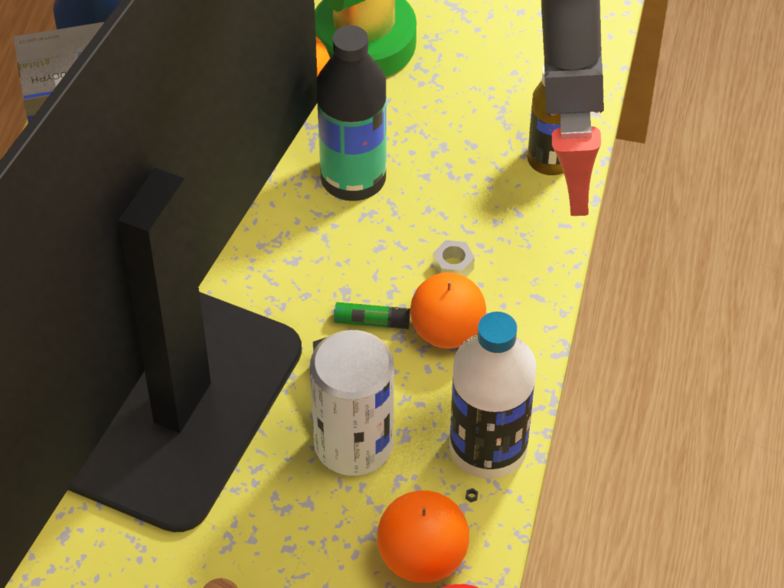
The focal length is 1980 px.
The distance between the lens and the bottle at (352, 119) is 1.71 m.
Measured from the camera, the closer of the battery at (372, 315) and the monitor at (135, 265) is the monitor.
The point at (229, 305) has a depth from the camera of 1.72 m.
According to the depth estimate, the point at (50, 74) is 1.60 m from the camera.
